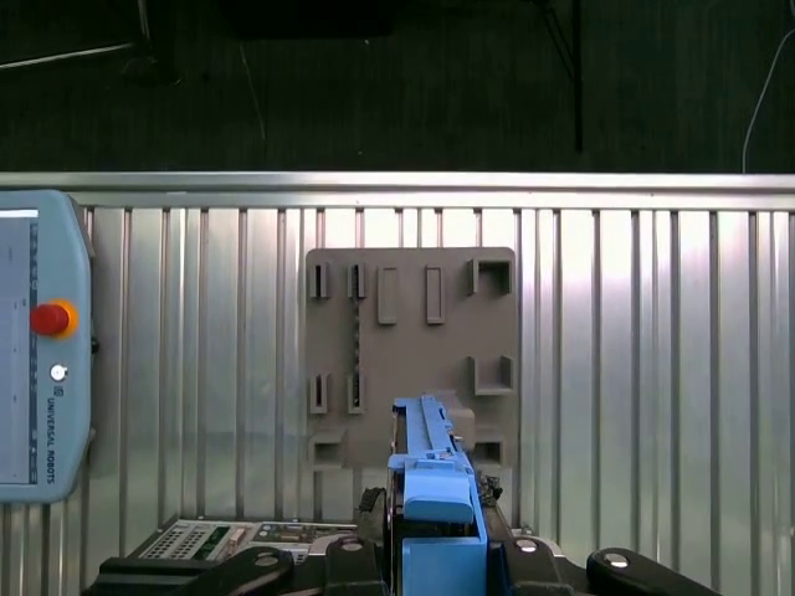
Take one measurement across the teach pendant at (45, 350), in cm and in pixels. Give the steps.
Physical span ≈ 29.1 cm
Opposite edges: (45, 190), (45, 503)
Span in the image = 503 − 190 = 313 px
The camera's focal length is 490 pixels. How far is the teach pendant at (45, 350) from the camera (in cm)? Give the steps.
Depth = focal length × physical span ÷ span in the image = 490 × 29.1 ÷ 313 = 45.6 cm
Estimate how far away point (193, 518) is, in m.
0.486
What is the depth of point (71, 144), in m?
1.303
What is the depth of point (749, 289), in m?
0.488
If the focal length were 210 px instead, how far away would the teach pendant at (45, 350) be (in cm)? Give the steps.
Depth = focal length × physical span ÷ span in the image = 210 × 29.1 ÷ 313 = 19.5 cm
